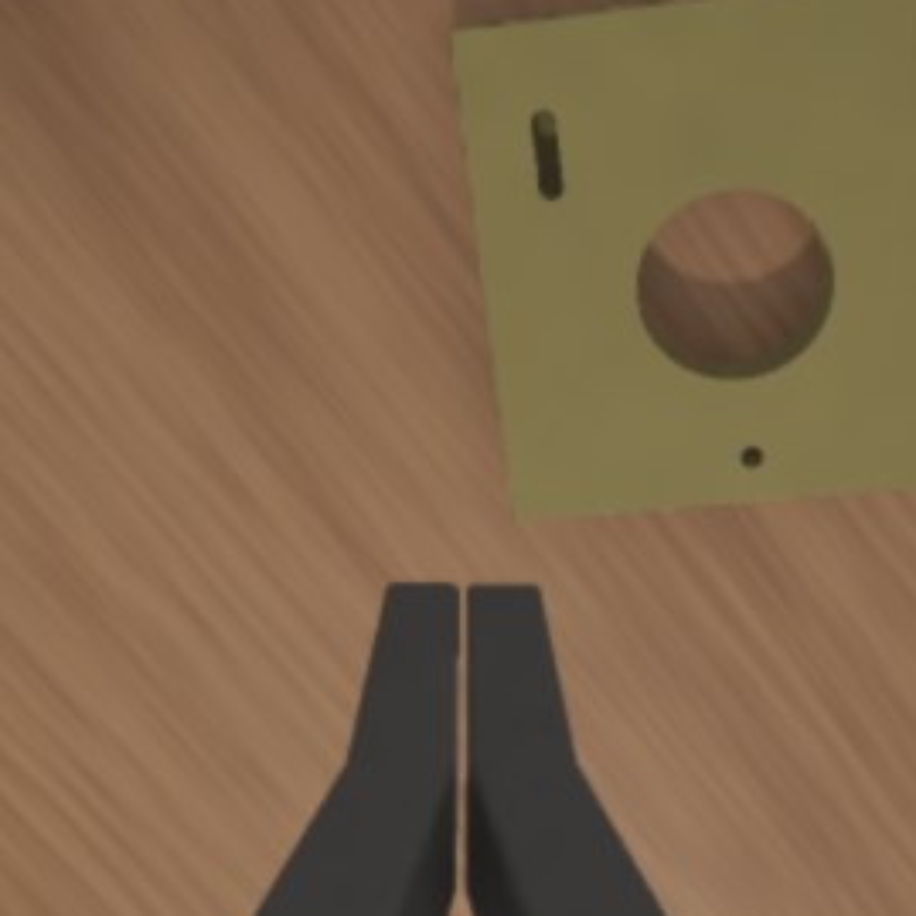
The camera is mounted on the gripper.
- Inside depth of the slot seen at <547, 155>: 9 mm
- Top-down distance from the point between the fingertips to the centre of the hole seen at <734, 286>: 45 mm
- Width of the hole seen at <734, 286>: 41 mm
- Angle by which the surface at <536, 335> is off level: 0°
